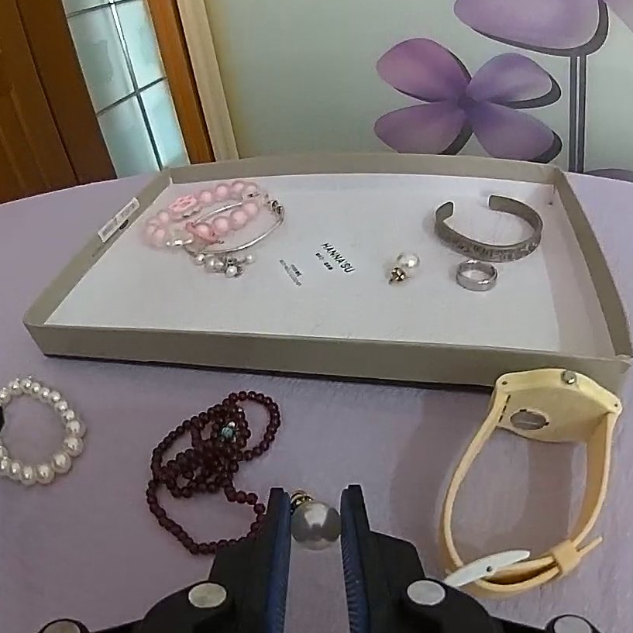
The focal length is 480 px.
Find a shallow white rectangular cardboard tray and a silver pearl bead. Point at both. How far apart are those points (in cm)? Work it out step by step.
Shallow white rectangular cardboard tray: pixel (314, 307), depth ≈ 24.0 cm
Silver pearl bead: pixel (314, 524), depth ≈ 11.5 cm
Offset across the image ≈ 7.3 cm
Depth offset = 24.0 - 11.5 = 12.5 cm
Distance = √(offset across the image² + depth offset²) = √(7.3² + 12.5²) = 14.5 cm
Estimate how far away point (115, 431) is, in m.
0.20
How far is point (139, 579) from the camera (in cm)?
15.4
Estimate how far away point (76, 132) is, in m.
1.48
